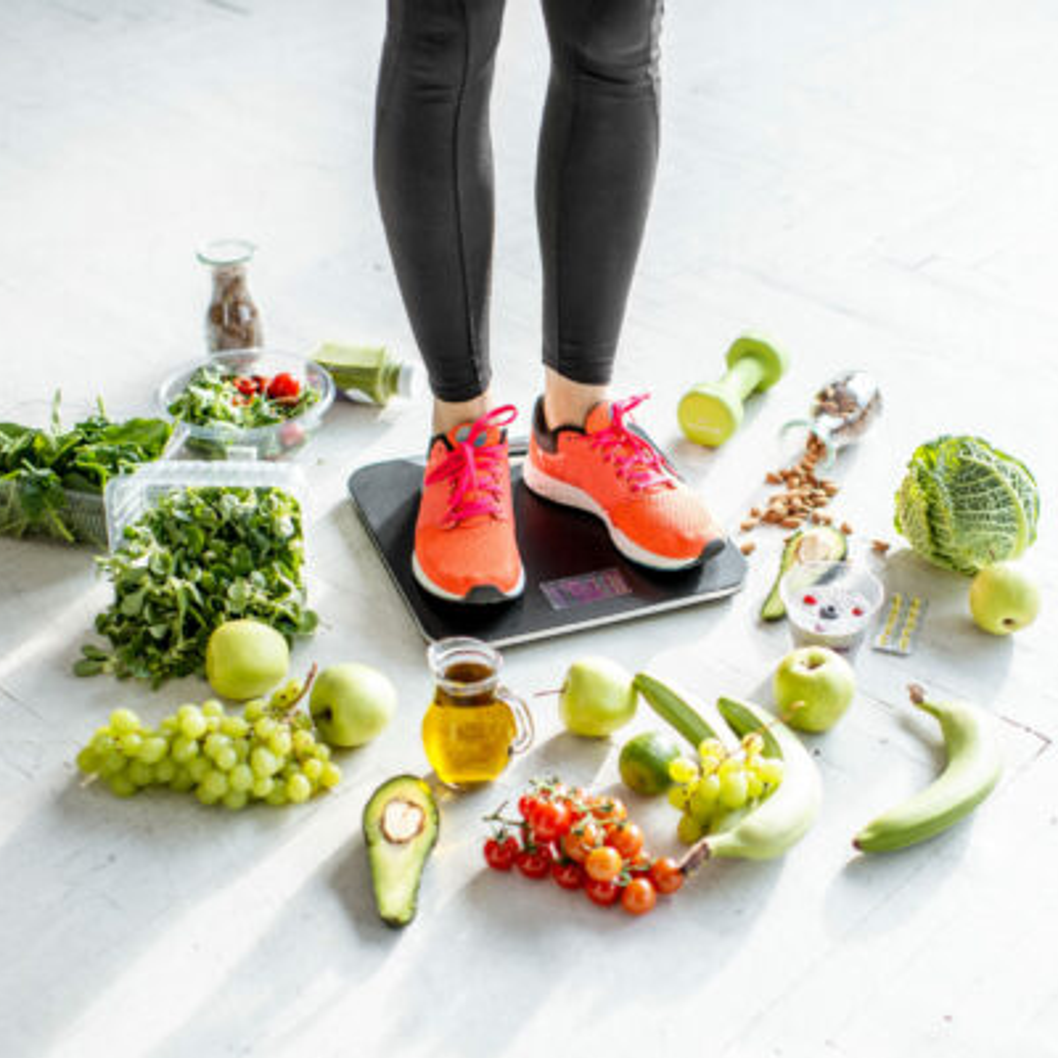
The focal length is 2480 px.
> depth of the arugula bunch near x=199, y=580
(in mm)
2204 mm.
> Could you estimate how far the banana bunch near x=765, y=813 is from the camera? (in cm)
203.0 cm.
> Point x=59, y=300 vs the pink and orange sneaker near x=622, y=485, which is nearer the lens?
The pink and orange sneaker near x=622, y=485.
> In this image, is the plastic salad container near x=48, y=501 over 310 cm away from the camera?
No.
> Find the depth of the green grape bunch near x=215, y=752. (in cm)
204.9 cm.
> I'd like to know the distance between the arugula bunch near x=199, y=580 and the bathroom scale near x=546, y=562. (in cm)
33.5 cm.
